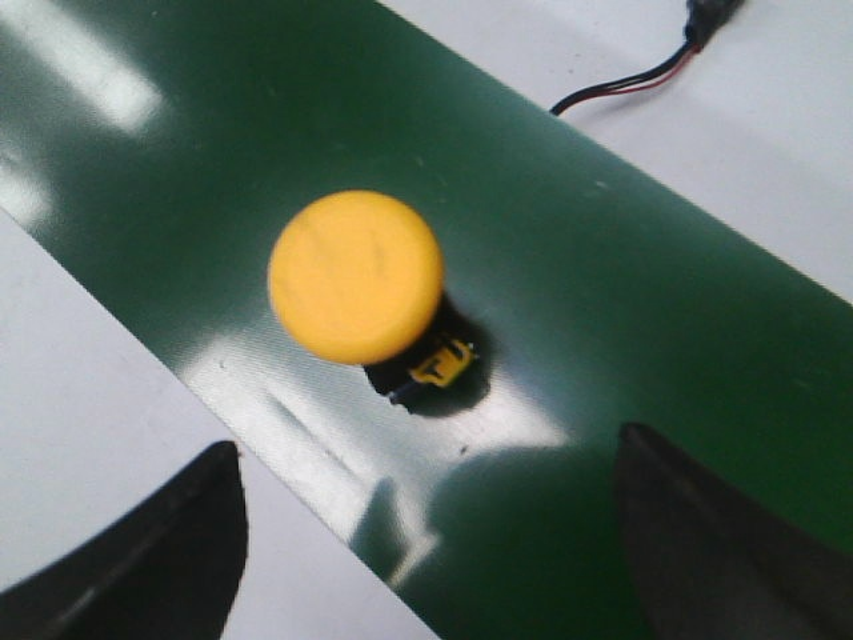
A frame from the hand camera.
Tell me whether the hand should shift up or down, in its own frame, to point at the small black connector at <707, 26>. Up.
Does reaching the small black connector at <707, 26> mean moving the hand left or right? Right.
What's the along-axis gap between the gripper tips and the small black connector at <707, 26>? 8.4 in.
